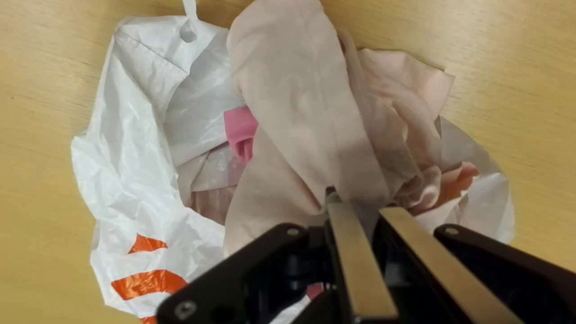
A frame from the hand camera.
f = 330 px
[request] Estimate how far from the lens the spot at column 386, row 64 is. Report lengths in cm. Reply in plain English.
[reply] Along the camera's viewing axis, the spot at column 386, row 64 is 28.6 centimetres out.
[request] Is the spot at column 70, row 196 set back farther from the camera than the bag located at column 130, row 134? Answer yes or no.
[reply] yes
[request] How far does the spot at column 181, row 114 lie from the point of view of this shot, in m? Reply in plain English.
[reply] The distance between the lens and the spot at column 181, row 114 is 0.321 metres.
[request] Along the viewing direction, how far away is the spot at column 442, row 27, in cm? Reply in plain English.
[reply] The spot at column 442, row 27 sits 28.6 centimetres from the camera.
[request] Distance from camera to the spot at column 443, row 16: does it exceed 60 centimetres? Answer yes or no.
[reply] no
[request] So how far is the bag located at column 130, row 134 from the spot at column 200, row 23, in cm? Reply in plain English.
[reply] The vector from the bag located at column 130, row 134 to the spot at column 200, row 23 has a length of 11.5 centimetres.
